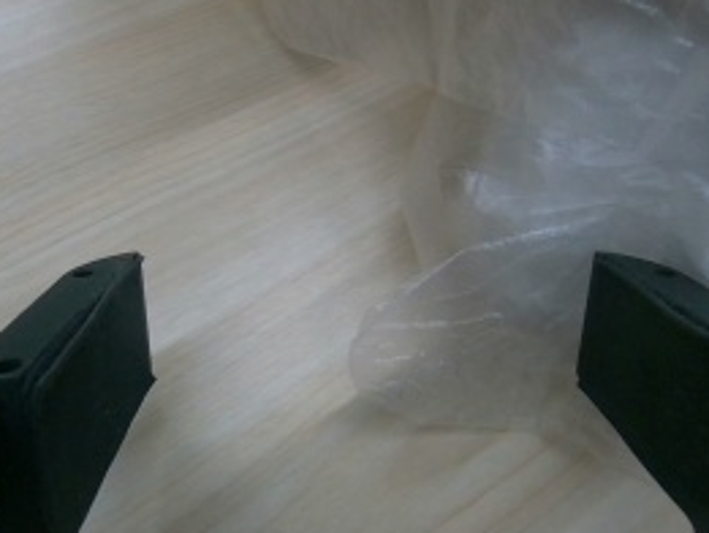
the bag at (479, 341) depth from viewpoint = 4.0 inches
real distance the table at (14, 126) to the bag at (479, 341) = 4.5 inches
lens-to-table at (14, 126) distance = 5.2 inches
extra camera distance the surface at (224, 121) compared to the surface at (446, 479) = 1.1 inches
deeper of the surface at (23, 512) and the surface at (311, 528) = the surface at (311, 528)
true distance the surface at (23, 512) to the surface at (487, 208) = 3.1 inches
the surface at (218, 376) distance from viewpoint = 4.5 inches
